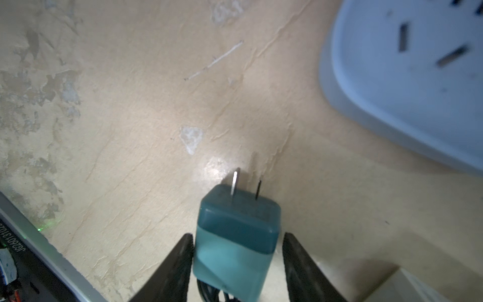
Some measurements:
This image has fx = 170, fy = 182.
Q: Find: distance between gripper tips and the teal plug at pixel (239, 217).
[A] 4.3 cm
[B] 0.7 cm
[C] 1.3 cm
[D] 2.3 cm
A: [D] 2.3 cm
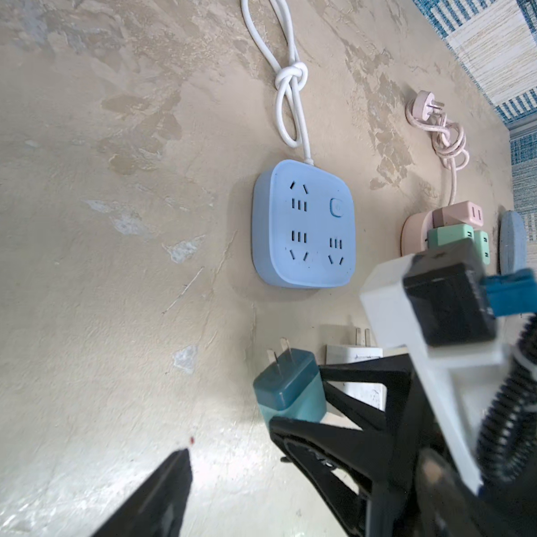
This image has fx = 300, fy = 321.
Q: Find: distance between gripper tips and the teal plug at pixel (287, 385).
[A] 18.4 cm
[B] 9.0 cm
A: [B] 9.0 cm
